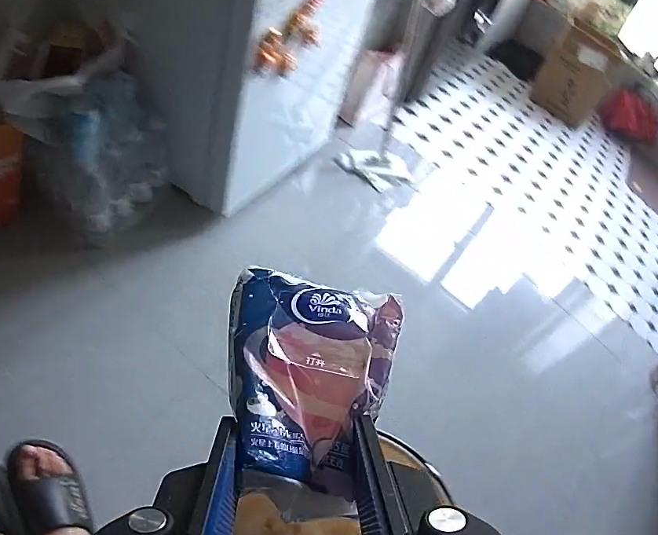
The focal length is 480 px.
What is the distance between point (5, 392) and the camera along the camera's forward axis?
71.9 cm

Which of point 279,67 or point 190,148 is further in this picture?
point 190,148

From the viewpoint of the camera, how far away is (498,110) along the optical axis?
1882mm

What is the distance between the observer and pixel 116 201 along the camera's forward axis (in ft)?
3.048

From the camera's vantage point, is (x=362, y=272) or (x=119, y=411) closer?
(x=119, y=411)

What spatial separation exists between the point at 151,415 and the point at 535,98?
2159mm

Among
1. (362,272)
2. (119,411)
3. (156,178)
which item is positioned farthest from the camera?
(362,272)

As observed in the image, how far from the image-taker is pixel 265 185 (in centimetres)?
117.6

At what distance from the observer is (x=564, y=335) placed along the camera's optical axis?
3.921 feet

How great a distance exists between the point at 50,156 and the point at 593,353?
55.78 inches

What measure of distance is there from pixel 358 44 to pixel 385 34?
11.75 inches

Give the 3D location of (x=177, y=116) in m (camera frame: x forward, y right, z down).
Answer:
(0.938, -0.310, -0.319)

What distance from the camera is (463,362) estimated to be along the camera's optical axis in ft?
3.443

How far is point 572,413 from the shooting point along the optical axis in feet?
3.425

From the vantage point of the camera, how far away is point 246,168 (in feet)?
3.382

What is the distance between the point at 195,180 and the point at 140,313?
1.069 feet

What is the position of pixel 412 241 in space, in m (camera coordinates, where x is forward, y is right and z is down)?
(1.235, 0.216, -0.068)
